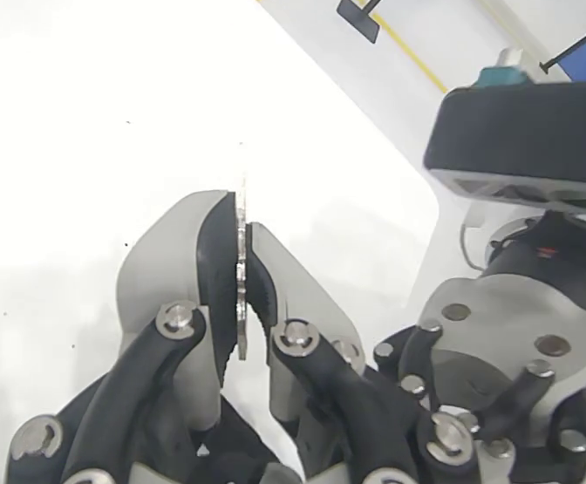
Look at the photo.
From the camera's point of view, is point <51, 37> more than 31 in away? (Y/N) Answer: N.
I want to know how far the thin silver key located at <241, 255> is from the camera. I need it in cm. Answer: 11.6 cm.
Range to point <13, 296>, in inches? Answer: 11.0 in.
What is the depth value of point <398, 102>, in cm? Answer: 234.5 cm.
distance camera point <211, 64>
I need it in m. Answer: 0.503 m.
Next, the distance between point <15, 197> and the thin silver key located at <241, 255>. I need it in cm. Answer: 28.1 cm.
